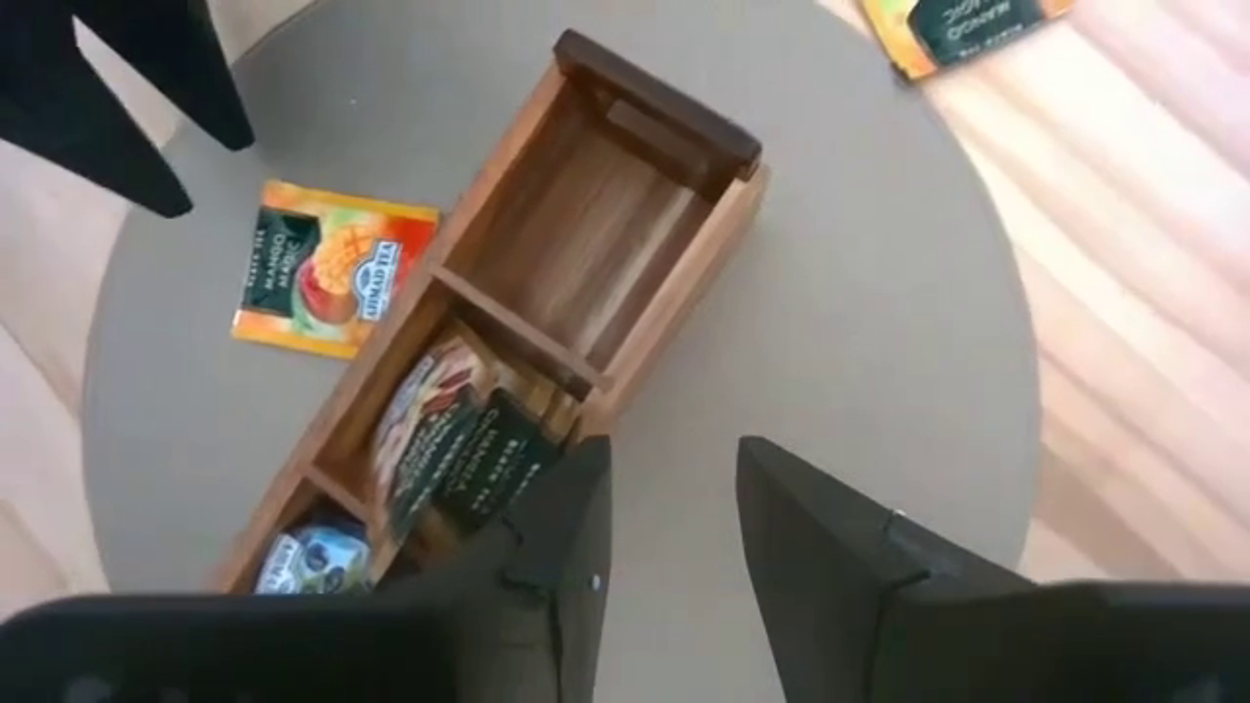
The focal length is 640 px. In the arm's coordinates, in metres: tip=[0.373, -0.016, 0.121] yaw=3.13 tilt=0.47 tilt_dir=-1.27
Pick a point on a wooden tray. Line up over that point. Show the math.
Wooden tray: at (584, 254)
Where the gripper would land: (702, 436)
Error right in the image ≈ -0.043 m
Error up in the image ≈ 0.069 m
Image right, in the arm's axes = (cos(yaw), sin(yaw)) = (cos(3.13), sin(3.13)) = (-1.000, 0.012)
Image up, in the arm's axes = (-sin(yaw), cos(yaw)) = (-0.012, -1.000)
Move = error right × image right + error up × image up = -0.043 × (-1.000, 0.012) + 0.069 × (-0.012, -1.000) = (0.042, -0.070) m
Target = tip + move = (0.373, -0.016) + (0.042, -0.070) = (0.415, -0.086) m
Distance to move = √(0.042² + (-0.070)²) = 0.082 m
Lined up to begin with (within 0.02 m)? 0.082 ≥ 0.02, so no
